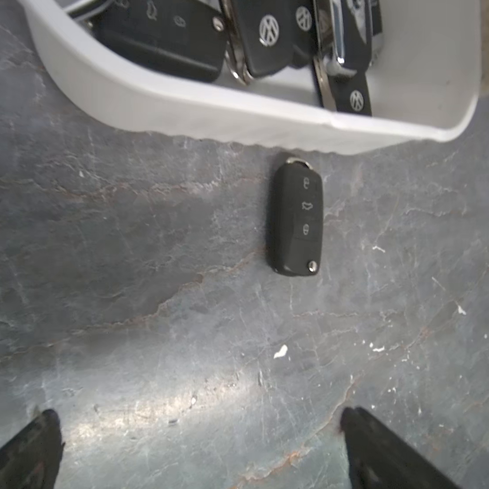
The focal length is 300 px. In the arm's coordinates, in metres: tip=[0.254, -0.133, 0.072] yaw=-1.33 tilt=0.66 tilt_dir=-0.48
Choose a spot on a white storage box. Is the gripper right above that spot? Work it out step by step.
White storage box: pixel (424, 71)
Going straight down, the gripper lands at: (142, 358)
Error right in the image ≈ 0.178 m
Error up in the image ≈ 0.163 m
Image right, in the arm's axes = (cos(yaw), sin(yaw)) = (cos(-1.33), sin(-1.33)) = (0.238, -0.971)
Image up, in the arm's axes = (-sin(yaw), cos(yaw)) = (0.971, 0.238)
Move = error right × image right + error up × image up = 0.178 × (0.238, -0.971) + 0.163 × (0.971, 0.238) = (0.201, -0.134) m
Target = tip + move = (0.254, -0.133) + (0.201, -0.134) = (0.455, -0.267) m
Length of the move = √(0.201² + (-0.134)²) = 0.242 m
Lined up (within 0.02 m)? 0.242 ≥ 0.02, so no
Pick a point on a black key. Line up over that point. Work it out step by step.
Black key: pixel (294, 230)
Going straight down, the gripper lands at: (142, 358)
Error right in the image ≈ 0.087 m
Error up in the image ≈ 0.063 m
Image right, in the arm's axes = (cos(yaw), sin(yaw)) = (cos(-1.33), sin(-1.33)) = (0.238, -0.971)
Image up, in the arm's axes = (-sin(yaw), cos(yaw)) = (0.971, 0.238)
Move = error right × image right + error up × image up = 0.087 × (0.238, -0.971) + 0.063 × (0.971, 0.238) = (0.082, -0.069) m
Target = tip + move = (0.254, -0.133) + (0.082, -0.069) = (0.336, -0.202) m
Length of the move = √(0.082² + (-0.069)²) = 0.107 m
Already lined up (within 0.02 m)? 0.107 ≥ 0.02, so no
